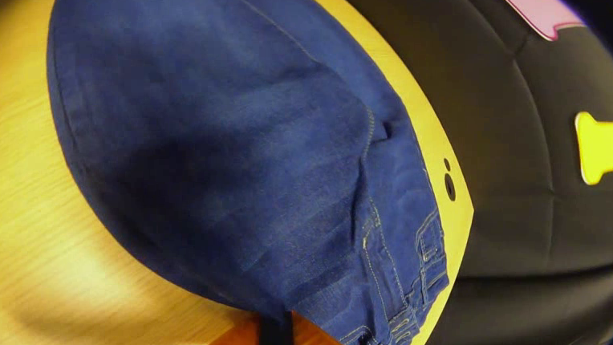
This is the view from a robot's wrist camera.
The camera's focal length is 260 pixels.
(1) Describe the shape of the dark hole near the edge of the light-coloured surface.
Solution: A small oval
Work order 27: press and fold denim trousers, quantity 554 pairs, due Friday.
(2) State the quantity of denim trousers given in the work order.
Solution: 554 pairs
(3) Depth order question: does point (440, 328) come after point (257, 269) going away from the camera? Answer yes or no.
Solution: yes
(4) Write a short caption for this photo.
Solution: A pair of blue jeans lies on a light wood-coloured surface beside something black and padded.
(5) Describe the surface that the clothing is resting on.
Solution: It is a smooth, yellowish surface with a light wood-grain look.
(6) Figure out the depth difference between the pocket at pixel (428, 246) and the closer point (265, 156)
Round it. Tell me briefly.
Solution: 12cm.
